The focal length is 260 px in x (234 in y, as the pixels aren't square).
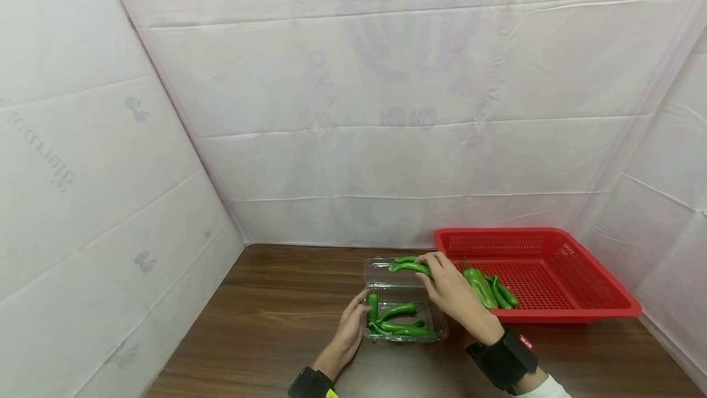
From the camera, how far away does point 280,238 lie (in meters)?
0.801

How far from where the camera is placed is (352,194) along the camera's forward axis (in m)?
0.657

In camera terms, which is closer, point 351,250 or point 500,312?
point 500,312

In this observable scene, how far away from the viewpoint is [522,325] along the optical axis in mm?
560

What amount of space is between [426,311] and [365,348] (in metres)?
0.164

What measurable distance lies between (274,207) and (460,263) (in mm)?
540

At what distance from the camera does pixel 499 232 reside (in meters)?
0.698

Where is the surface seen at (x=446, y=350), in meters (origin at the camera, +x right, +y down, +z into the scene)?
(0.178, 0.354, 0.546)

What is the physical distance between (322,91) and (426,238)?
19.65 inches

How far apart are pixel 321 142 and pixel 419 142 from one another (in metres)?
0.211

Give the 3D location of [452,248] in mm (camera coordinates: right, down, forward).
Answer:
(247, 152, 707)

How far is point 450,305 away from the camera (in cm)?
41.3

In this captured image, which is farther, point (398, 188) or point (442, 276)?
point (398, 188)

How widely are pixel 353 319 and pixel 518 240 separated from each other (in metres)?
0.499

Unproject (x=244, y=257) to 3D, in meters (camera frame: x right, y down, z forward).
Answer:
(-0.351, 0.197, 0.777)

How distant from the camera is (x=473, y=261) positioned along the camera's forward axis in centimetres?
71.3

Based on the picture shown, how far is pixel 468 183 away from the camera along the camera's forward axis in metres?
0.620

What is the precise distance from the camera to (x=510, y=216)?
2.213 ft

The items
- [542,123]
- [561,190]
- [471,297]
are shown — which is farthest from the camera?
[561,190]

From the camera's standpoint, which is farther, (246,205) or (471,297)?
(246,205)

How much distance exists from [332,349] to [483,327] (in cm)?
27.4

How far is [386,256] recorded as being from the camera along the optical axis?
76.6 centimetres

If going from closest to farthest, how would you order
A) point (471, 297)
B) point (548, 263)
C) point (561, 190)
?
1. point (471, 297)
2. point (561, 190)
3. point (548, 263)
